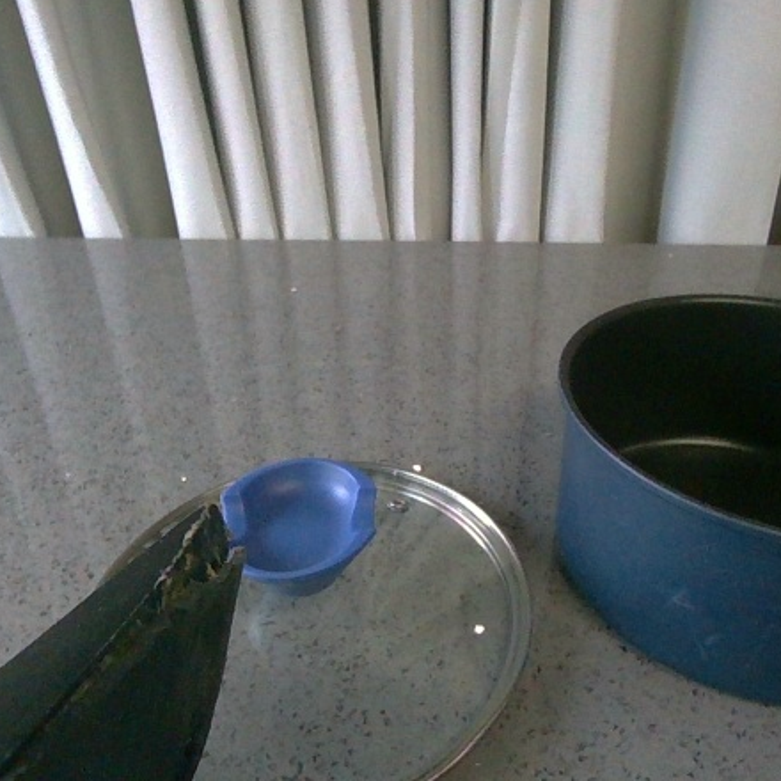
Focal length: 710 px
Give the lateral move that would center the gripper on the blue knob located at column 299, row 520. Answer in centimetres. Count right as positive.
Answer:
-6.4
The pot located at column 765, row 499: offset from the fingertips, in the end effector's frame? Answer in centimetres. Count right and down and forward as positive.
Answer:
[14.5, 15.7, 18.4]
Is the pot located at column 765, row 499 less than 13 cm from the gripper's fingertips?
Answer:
no
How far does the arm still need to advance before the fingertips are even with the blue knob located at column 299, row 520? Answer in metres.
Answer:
0.123
